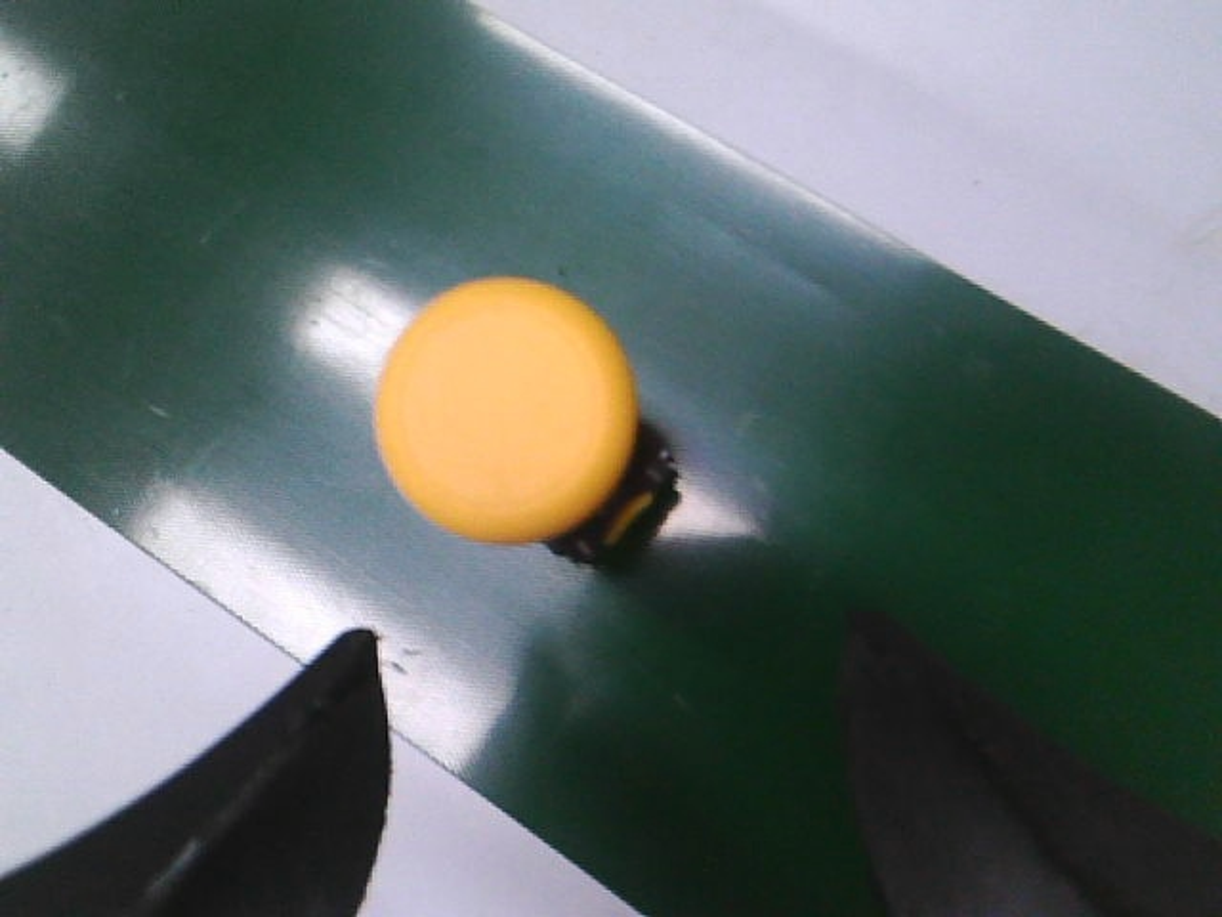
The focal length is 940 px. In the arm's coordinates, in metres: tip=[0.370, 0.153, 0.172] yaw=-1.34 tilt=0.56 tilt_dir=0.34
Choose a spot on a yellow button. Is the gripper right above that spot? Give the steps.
Yellow button: at (506, 392)
Spot straight below the gripper: (656, 667)
Error right in the image ≈ -0.015 m
Error up in the image ≈ 0.040 m
Image right, in the arm's axes = (cos(yaw), sin(yaw)) = (cos(-1.34), sin(-1.34)) = (0.229, -0.973)
Image up, in the arm's axes = (-sin(yaw), cos(yaw)) = (0.973, 0.229)
Move = error right · image right + error up · image up = -0.015 · (0.229, -0.973) + 0.040 · (0.973, 0.229) = (0.035, 0.024) m
Target = tip + move = (0.370, 0.153) + (0.035, 0.024) = (0.405, 0.177) m
Length of the move = √(0.035² + 0.024²) = 0.042 m
Lined up (within 0.02 m)? 0.042 ≥ 0.02, so no
